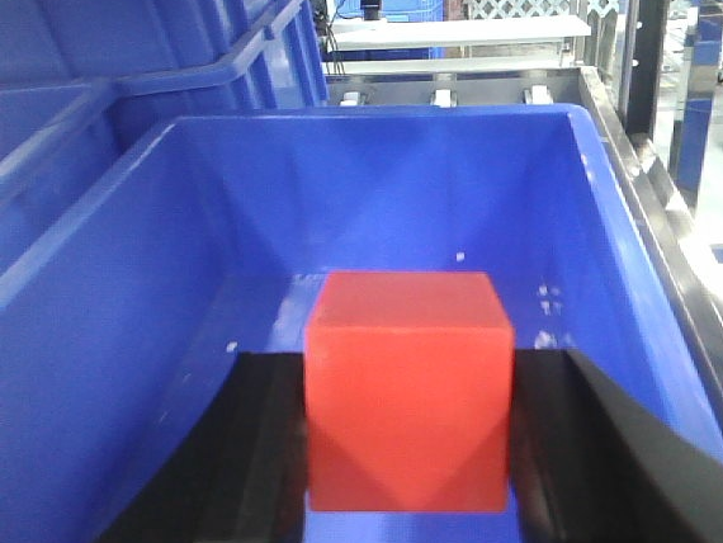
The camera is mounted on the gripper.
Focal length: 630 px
If I'm looking through this camera, how far away is the red block? Answer in a sentence.
Its depth is about 10.5 cm.
Can you estimate how wide the red block actually is? Tell me briefly.
About 3.5 cm across.
